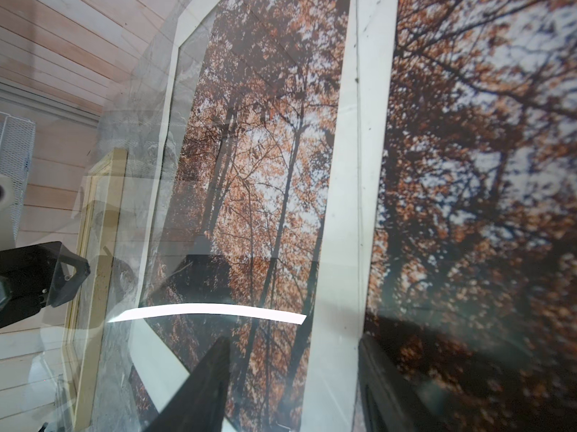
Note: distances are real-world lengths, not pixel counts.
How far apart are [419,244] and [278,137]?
98mm

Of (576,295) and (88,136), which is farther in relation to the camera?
(88,136)

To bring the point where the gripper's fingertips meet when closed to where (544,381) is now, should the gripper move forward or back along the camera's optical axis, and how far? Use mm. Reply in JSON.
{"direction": "back", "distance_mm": 33}

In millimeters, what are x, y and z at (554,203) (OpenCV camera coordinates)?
(72, -3, 64)

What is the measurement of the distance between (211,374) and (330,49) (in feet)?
0.474

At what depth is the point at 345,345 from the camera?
0.334ft

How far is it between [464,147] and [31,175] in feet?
3.260

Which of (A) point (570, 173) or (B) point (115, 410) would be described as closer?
(A) point (570, 173)

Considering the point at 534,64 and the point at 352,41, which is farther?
the point at 352,41

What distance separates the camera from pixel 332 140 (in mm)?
118

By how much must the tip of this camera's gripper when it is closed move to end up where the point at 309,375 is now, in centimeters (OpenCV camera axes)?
(0.9, 2.0, 1.8)

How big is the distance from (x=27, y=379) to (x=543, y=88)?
1.125m

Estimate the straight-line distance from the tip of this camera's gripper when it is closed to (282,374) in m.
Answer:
0.040

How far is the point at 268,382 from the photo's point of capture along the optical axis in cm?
13.1

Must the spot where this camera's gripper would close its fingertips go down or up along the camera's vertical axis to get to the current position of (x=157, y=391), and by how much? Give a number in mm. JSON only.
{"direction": "down", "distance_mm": 101}

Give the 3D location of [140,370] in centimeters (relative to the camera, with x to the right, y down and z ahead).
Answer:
(-15.4, 15.1, 25.7)

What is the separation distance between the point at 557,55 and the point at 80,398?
2.011ft

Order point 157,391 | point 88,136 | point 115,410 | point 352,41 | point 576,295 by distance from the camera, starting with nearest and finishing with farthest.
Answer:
point 576,295
point 352,41
point 157,391
point 115,410
point 88,136

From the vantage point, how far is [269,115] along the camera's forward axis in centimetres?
15.5

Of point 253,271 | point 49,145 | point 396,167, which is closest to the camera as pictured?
point 396,167

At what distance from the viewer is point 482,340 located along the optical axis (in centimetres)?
7.2

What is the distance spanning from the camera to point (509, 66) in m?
0.073

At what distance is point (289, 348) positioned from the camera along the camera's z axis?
0.404 feet

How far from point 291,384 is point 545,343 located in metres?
0.099

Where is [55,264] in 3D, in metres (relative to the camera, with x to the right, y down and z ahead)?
(-0.242, 0.047, 0.257)

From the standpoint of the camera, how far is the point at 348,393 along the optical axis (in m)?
0.099

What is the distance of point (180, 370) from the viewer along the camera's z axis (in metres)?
0.199
